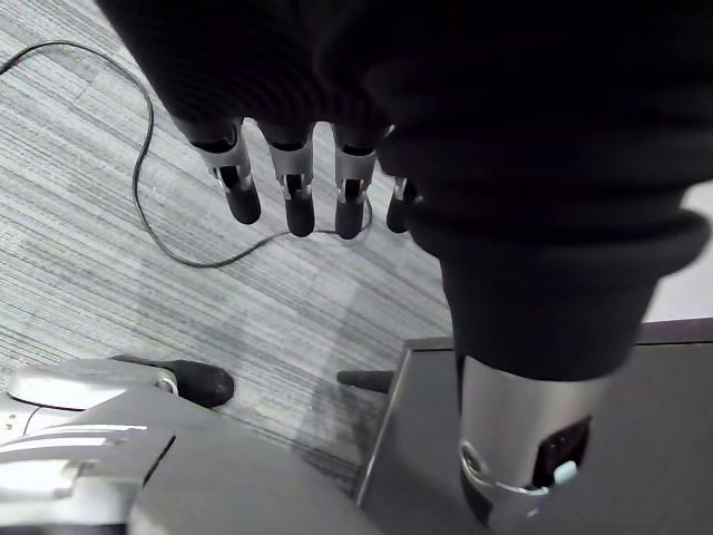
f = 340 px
Estimate the distance that separates the point at (108, 418) and the point at (544, 505). Measure in centimeters. 26.1 cm.
How much deeper does the point at (136, 181) sit in the image than the point at (464, 183)? Measure in centimeters. 48.4 cm.
Depth estimate for the point at (108, 418), please. Measure in centimeters. 16.2 cm.
Is the point at (496, 445) at a shallower depth than the point at (544, 505)? Reply YES or NO. YES.
How much distance separates the camera from the point at (411, 196)? Measure in centimeters. 11.6 cm.
The point at (56, 103) is how far from the camera? Measure in centimeters. 49.0 cm.
